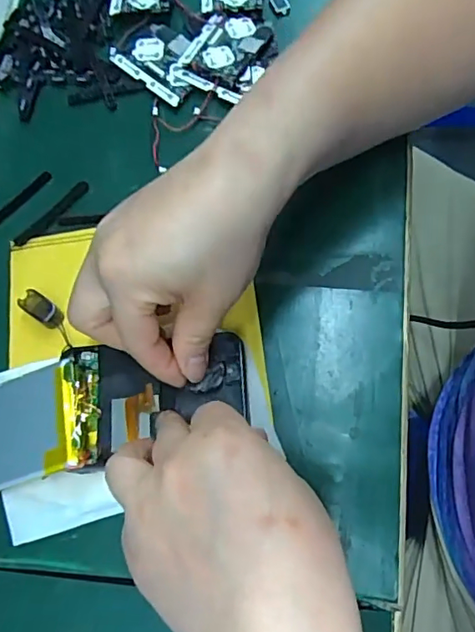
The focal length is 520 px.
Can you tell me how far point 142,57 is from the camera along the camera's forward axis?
40.1 centimetres

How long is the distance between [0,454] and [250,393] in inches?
5.59

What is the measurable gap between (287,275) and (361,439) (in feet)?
0.365

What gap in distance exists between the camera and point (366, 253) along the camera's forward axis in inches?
12.81

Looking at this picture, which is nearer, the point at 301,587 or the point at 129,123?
the point at 301,587

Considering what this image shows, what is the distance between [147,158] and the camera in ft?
1.199

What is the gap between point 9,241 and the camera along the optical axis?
35.8 centimetres

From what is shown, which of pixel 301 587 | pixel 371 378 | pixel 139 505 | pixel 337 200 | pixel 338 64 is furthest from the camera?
pixel 337 200

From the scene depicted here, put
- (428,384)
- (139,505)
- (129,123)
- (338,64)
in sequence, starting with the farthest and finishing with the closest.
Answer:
(428,384)
(129,123)
(338,64)
(139,505)

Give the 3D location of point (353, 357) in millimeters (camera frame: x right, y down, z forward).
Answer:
(69, 25, 301)

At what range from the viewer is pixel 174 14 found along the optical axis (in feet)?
1.348

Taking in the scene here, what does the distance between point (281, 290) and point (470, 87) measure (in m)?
0.158

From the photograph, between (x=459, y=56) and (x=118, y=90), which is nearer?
(x=459, y=56)

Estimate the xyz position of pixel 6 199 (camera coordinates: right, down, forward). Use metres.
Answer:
(-0.153, -0.075, 0.371)

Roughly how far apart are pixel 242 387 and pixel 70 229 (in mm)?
158

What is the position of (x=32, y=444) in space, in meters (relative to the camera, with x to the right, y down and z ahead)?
(-0.110, 0.071, 0.283)

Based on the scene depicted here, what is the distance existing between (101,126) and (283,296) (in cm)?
18.1

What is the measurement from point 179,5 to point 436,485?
1.384 feet

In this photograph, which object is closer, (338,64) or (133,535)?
(133,535)

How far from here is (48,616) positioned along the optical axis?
27.0cm

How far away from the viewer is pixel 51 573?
27.7 centimetres

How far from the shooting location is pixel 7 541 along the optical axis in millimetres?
285

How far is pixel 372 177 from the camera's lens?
33.5cm
